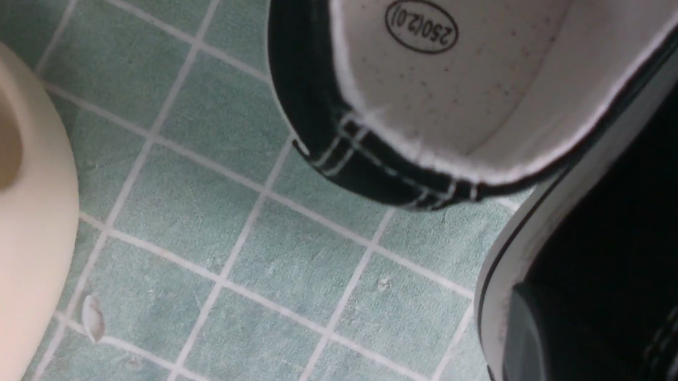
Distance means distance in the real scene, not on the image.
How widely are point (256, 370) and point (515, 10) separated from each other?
16.8 centimetres

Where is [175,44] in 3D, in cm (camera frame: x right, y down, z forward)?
(-6.3, -5.7, 21.4)

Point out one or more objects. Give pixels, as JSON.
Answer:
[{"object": "white sole", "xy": [498, 282]}]

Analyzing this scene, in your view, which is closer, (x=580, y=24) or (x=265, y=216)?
(x=580, y=24)

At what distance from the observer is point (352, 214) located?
0.738 feet

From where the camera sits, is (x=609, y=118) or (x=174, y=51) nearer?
(x=609, y=118)

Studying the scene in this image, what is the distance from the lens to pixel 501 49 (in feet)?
0.436

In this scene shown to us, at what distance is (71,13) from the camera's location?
0.210m

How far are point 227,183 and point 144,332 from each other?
7.0 cm

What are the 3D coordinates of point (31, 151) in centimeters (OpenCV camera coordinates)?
(-10.6, -1.4, 19.1)

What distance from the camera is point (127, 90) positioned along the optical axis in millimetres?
214

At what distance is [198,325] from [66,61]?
11.5cm

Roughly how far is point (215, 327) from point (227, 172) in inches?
2.51

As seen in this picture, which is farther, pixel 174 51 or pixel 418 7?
pixel 174 51

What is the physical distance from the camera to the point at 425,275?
22.9 centimetres

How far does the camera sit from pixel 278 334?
22.8cm

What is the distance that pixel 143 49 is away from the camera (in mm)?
213

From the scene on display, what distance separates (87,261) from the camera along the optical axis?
0.218 meters
